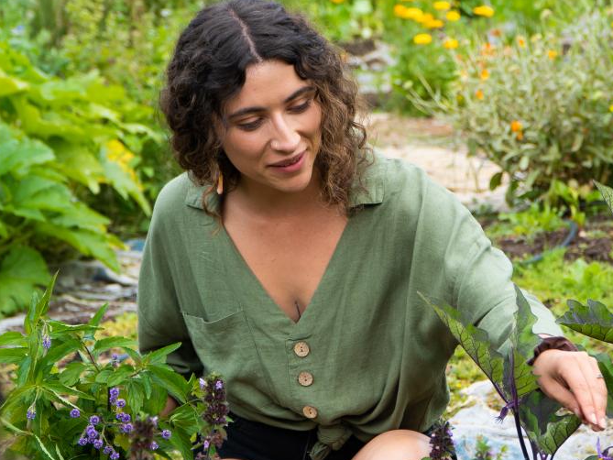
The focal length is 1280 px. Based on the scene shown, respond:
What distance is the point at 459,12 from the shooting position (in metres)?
8.85

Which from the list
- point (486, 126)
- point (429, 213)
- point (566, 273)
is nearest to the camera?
point (429, 213)

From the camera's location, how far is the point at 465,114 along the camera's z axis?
5.26 meters

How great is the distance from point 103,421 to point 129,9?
17.4ft

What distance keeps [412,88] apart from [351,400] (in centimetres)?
525

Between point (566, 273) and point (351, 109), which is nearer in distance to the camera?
point (351, 109)

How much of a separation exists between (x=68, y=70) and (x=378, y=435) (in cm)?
402

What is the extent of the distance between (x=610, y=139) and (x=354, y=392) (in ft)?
9.70

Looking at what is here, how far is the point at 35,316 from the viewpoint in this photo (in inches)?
82.9

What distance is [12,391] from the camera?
82.7 inches

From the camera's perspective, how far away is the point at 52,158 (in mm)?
4277

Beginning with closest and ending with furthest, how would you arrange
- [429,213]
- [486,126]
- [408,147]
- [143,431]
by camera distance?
1. [143,431]
2. [429,213]
3. [486,126]
4. [408,147]

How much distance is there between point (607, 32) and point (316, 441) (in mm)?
3331

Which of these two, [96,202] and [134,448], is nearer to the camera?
[134,448]

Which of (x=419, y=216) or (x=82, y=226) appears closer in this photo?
(x=419, y=216)

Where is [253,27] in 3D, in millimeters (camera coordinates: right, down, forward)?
(-91, -351, 2230)

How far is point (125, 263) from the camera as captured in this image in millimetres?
5123

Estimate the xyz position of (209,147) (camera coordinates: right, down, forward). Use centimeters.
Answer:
(-17, -15, 234)

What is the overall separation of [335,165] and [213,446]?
553mm

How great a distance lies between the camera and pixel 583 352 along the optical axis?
1.83 metres

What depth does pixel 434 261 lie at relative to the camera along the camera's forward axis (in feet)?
7.33

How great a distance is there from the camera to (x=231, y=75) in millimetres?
2210

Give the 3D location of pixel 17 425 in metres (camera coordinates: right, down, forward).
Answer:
(-0.47, 0.32, 2.16)
